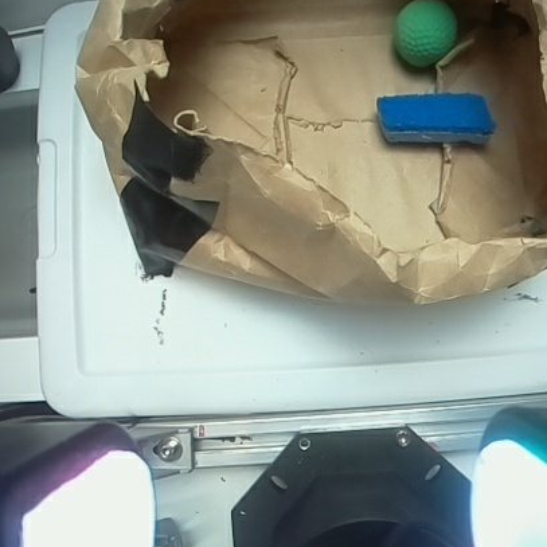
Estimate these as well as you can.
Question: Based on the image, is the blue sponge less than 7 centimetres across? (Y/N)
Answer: Y

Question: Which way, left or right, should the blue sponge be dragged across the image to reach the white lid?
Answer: left

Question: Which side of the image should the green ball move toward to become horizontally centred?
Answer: left

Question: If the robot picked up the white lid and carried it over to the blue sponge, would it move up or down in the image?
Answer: up

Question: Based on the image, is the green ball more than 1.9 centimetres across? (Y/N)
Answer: Y

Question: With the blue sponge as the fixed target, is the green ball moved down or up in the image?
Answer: down

